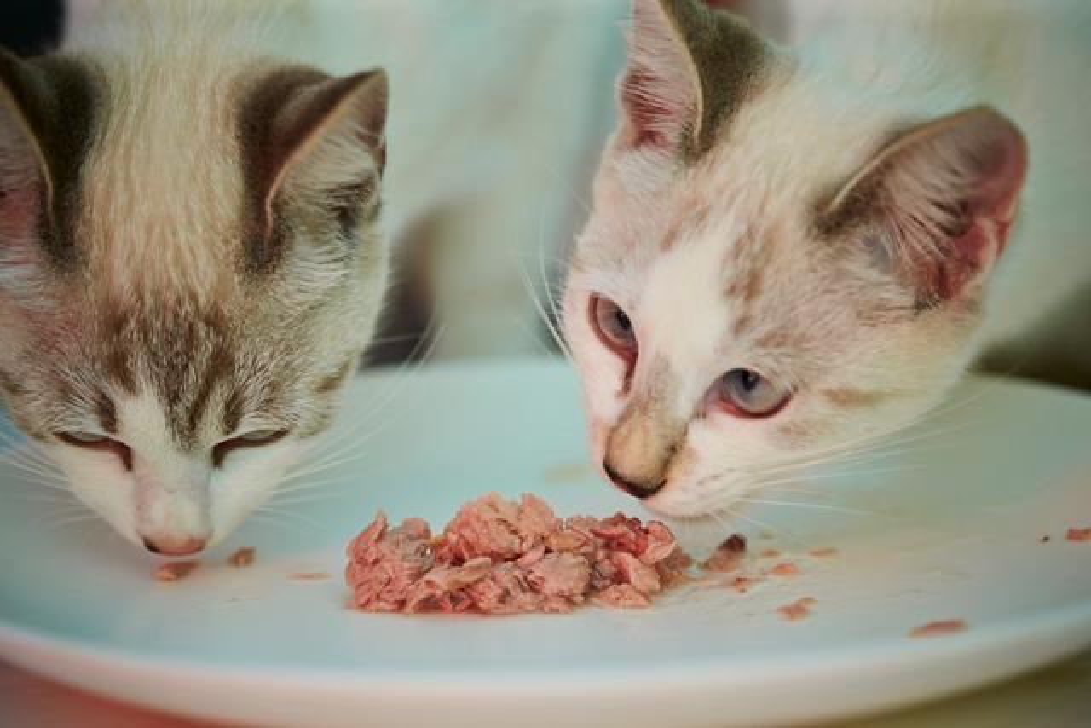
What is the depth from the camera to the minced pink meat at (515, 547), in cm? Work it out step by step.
Edge pixels: (346, 558), (687, 558)
Actual span across the view ~ 6.4 cm
Apparent span = 687 - 346 = 341 px
Focal length ~ 1780 px
Depth = focal length * actual span / apparent span = 1780 * 6.4 / 341 = 33.4 cm
